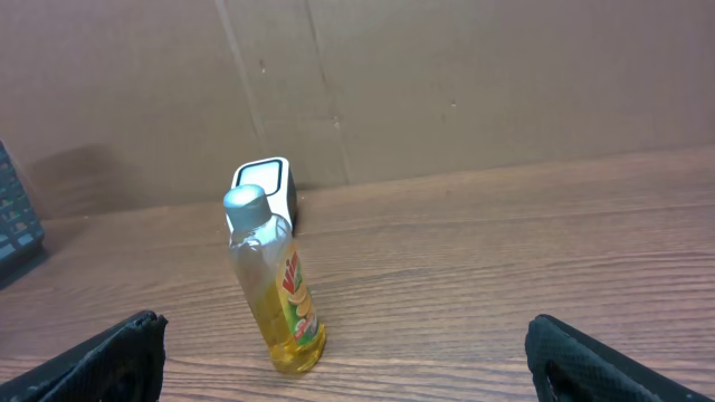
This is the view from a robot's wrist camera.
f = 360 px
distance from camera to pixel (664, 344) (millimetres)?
Depth: 267 mm.
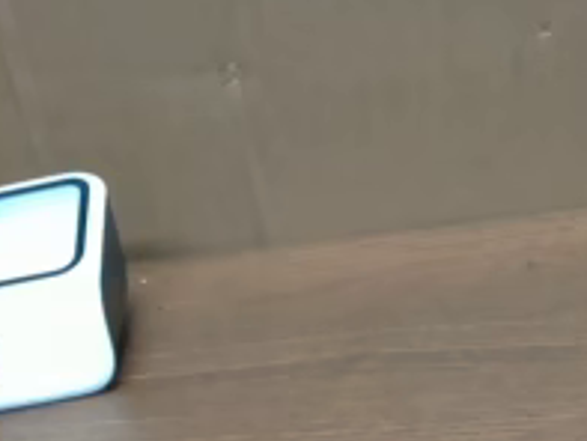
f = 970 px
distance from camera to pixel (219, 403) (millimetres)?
Depth: 482 mm.
